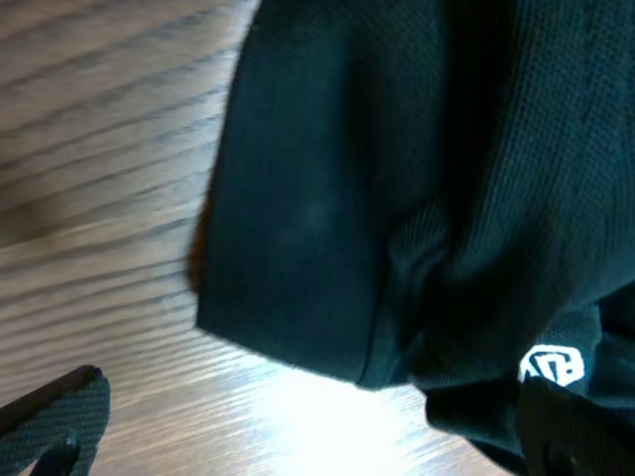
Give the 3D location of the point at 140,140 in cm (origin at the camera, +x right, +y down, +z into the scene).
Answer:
(-4.1, -2.2, 9.8)

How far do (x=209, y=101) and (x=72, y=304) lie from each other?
7.1 cm

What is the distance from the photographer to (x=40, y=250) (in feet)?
0.353

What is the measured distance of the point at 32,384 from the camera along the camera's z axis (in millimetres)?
133

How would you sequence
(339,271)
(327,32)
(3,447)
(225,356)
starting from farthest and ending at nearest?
(225,356) → (339,271) → (327,32) → (3,447)

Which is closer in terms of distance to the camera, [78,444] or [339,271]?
[78,444]

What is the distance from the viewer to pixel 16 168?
95 millimetres

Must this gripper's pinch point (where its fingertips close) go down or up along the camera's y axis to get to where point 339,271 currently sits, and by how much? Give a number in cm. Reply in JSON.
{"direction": "up", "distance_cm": 2.5}

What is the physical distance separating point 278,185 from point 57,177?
0.051m

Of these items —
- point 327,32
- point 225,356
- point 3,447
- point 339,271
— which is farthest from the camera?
point 225,356

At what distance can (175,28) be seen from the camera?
0.087 meters

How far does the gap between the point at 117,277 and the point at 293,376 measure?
0.078 m

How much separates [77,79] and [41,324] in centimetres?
7.2

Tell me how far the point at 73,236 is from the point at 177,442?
10.4cm

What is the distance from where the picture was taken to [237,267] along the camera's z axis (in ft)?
0.391

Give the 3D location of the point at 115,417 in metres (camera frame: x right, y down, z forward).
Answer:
(-0.072, 0.064, 0.153)

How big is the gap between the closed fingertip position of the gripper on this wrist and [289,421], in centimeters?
9.8

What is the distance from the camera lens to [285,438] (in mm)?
190

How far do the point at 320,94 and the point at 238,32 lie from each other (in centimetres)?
2.1

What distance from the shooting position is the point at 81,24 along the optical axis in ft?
0.270

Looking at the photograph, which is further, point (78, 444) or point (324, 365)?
point (324, 365)

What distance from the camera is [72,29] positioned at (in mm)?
82

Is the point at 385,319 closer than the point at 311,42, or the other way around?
the point at 311,42

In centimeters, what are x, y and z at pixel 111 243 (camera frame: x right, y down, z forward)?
(-5.4, 0.2, 11.2)

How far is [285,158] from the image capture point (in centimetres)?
10.4

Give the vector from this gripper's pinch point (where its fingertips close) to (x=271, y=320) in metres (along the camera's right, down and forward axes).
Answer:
(-0.012, -0.009, 0.032)

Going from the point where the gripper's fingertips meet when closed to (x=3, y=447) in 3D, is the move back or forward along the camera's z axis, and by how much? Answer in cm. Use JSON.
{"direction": "back", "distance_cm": 3.1}
